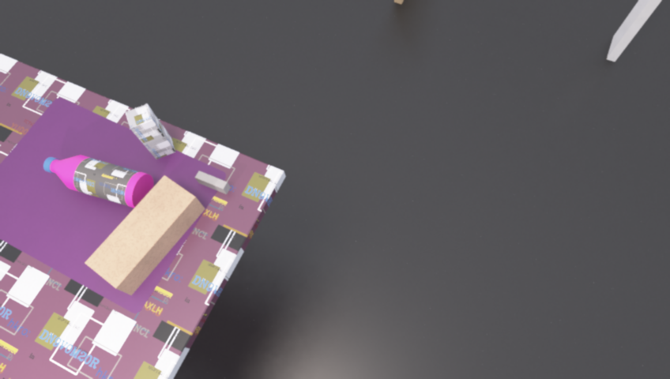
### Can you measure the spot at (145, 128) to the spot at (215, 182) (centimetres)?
16.1 cm

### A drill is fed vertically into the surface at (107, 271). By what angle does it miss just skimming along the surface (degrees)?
90°

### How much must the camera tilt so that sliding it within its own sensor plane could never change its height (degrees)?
24°

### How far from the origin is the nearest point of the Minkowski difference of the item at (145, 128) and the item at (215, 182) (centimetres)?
8.5 cm

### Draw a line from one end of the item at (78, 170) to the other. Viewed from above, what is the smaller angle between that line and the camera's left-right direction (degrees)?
17°

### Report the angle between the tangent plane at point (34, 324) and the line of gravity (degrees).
90°

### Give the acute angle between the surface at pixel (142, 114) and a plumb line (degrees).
90°

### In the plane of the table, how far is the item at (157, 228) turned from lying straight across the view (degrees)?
55°

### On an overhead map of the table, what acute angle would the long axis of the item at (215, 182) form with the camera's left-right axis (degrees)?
24°

